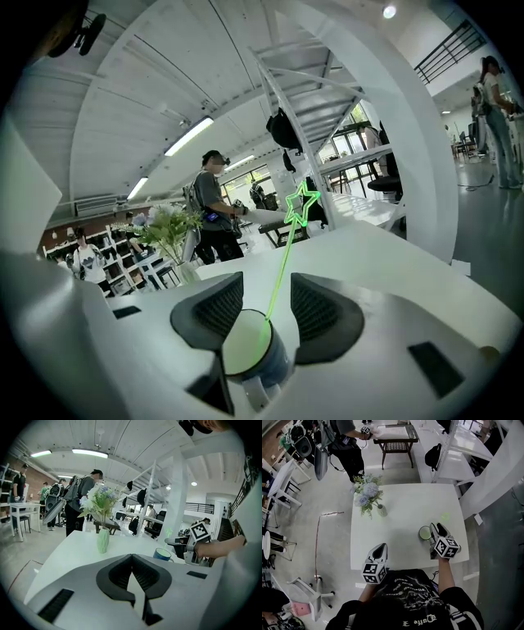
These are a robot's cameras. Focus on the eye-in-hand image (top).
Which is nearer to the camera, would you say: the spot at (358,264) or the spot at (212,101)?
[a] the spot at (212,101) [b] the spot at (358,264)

[b]

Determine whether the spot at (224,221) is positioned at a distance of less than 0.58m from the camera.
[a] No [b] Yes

[a]

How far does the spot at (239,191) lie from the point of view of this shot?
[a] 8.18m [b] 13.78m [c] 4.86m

[c]

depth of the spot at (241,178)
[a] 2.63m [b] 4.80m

[b]

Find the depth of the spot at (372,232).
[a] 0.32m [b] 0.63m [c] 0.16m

[a]

